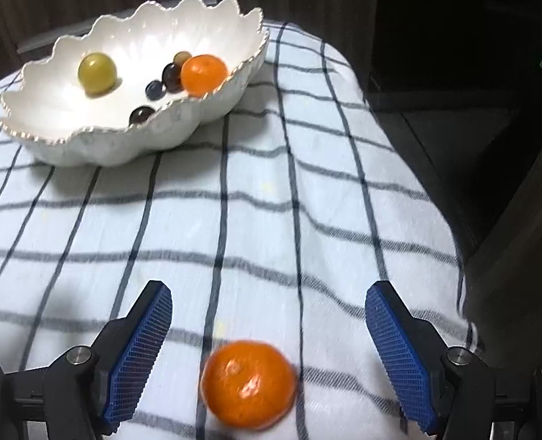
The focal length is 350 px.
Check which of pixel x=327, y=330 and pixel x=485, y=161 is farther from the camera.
Pixel x=485, y=161

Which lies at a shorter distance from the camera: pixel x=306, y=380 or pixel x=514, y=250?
Pixel x=306, y=380

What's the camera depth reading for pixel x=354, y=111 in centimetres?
30.2 cm

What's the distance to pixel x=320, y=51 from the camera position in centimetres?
38.3 cm

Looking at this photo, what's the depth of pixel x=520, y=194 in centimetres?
38.8 cm

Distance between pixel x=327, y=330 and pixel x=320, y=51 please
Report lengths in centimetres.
33.5 cm

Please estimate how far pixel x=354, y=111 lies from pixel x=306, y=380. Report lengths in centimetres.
23.6 cm

